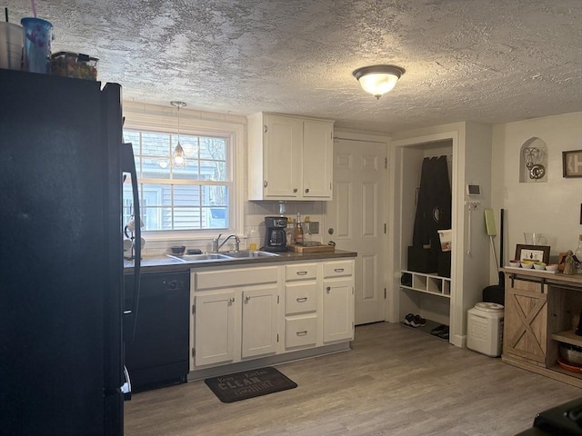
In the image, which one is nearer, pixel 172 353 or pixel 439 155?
pixel 172 353

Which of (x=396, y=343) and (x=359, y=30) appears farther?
(x=396, y=343)

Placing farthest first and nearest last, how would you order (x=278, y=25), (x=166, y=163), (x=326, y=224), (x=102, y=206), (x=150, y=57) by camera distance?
1. (x=326, y=224)
2. (x=166, y=163)
3. (x=150, y=57)
4. (x=278, y=25)
5. (x=102, y=206)

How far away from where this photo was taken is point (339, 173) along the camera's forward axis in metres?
4.83

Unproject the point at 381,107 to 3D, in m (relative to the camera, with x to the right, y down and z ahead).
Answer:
(0.77, -0.94, 3.72)

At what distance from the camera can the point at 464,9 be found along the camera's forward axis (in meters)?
1.83

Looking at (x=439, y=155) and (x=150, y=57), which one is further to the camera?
(x=439, y=155)

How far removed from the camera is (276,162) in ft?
13.1

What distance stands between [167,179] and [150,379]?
1657 millimetres

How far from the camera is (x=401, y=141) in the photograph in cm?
498

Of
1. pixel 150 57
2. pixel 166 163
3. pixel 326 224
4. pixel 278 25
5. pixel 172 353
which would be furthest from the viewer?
pixel 326 224

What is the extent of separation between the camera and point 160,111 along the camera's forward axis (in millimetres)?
3762

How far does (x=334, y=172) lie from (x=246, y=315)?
198cm

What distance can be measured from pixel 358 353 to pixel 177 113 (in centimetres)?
272

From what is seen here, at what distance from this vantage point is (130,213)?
140 inches

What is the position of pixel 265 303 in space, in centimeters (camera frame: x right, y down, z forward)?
(-21, 71, 364)

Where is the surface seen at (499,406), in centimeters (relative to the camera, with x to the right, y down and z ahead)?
(144, 130, 303)

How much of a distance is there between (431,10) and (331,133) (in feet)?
8.07

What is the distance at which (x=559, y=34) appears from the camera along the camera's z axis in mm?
2090

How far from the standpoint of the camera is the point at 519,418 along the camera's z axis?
9.39ft

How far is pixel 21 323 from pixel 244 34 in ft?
5.12

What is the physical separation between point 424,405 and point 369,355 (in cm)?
101

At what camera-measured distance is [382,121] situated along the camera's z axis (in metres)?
4.35
